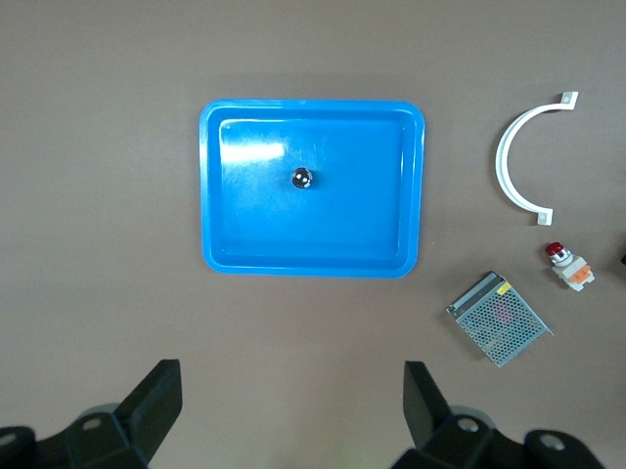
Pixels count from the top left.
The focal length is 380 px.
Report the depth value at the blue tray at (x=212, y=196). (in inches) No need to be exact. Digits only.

23

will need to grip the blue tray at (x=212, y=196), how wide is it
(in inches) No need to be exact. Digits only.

13

